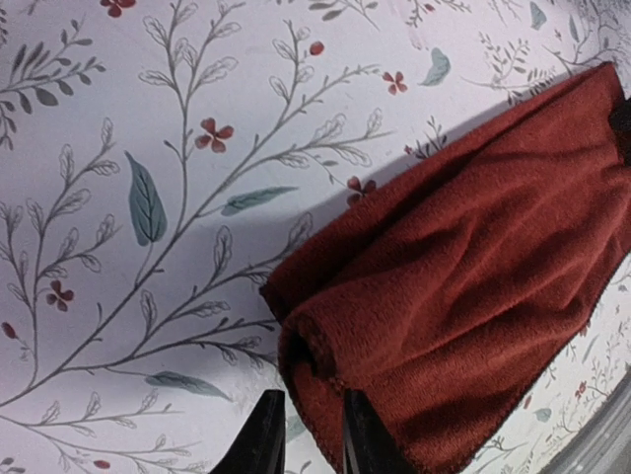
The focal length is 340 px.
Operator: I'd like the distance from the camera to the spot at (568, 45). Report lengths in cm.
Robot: around 18.4 cm
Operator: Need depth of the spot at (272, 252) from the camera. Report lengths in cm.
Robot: around 12.6 cm
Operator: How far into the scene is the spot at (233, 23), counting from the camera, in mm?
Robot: around 118 mm
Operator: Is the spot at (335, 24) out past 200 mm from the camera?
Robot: nope
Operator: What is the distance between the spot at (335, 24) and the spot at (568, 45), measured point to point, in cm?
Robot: around 20.7 cm
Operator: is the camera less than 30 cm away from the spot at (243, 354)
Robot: yep
